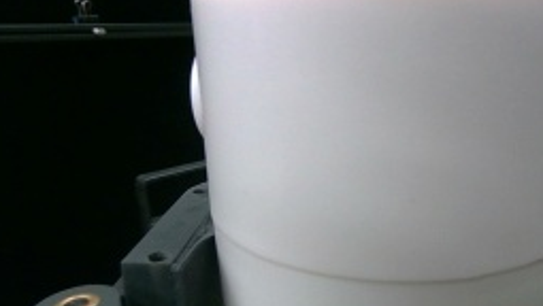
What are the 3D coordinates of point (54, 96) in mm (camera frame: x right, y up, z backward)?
(-514, 133, -1200)

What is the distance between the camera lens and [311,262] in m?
0.059

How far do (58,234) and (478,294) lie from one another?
1350 millimetres

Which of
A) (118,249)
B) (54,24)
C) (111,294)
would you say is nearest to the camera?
(111,294)

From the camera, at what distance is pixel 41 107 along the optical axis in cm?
118.9

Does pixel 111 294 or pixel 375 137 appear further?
pixel 111 294

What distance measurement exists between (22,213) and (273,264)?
51.09 inches

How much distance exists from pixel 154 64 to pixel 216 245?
1.307 m

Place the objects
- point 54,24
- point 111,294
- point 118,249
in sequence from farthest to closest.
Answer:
point 118,249
point 54,24
point 111,294

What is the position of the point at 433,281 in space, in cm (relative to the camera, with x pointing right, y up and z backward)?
(2.0, -1.6, -5.5)

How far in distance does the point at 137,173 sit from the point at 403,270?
135.6 cm

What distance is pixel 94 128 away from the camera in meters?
1.267

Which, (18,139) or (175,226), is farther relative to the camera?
(18,139)

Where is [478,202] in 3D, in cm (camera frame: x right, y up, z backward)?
(2.5, -0.6, -5.2)

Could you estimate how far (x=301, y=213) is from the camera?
0.191 feet

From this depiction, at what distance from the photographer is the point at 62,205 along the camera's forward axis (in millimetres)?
1257

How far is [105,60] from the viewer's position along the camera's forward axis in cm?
125.2

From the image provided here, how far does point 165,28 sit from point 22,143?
449 millimetres

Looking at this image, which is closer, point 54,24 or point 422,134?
point 422,134

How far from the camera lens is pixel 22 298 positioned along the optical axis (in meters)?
1.243

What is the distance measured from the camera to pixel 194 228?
8.4cm

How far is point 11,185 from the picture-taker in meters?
1.183
